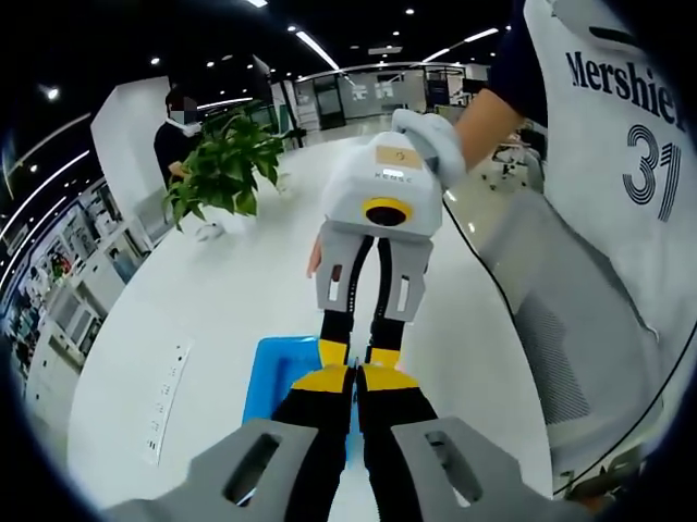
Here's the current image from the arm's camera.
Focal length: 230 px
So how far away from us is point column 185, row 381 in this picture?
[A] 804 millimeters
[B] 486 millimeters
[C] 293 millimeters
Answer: [C] 293 millimeters
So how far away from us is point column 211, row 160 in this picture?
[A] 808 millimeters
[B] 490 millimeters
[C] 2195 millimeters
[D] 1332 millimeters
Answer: [B] 490 millimeters
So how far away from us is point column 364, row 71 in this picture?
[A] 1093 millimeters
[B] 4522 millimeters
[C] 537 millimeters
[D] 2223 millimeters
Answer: [B] 4522 millimeters
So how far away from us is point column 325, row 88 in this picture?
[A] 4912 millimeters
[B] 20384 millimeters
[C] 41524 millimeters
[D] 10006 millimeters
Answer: [A] 4912 millimeters
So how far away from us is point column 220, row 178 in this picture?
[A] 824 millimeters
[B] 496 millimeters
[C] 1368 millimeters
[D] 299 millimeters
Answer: [B] 496 millimeters
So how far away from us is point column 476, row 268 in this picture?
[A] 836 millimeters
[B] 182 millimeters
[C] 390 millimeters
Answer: [C] 390 millimeters
